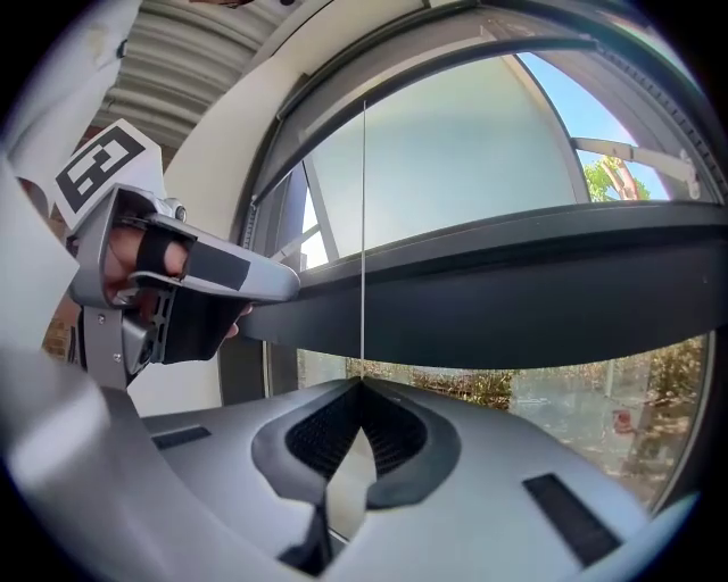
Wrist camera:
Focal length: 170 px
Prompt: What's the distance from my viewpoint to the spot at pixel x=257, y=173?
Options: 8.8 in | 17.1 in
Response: 17.1 in

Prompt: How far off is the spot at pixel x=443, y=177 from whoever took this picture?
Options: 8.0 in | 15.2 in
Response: 15.2 in

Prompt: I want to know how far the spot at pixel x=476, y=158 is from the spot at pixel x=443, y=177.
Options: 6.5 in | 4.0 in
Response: 4.0 in

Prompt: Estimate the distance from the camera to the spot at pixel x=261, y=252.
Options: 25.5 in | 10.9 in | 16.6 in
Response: 16.6 in

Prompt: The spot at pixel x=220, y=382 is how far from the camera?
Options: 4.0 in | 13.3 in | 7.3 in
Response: 13.3 in

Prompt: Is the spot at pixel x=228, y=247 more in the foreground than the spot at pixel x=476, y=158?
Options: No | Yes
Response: Yes

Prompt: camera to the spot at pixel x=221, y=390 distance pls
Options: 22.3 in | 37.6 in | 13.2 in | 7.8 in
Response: 13.2 in

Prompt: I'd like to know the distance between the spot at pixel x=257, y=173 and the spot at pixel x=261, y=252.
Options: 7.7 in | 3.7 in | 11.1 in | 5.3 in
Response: 11.1 in

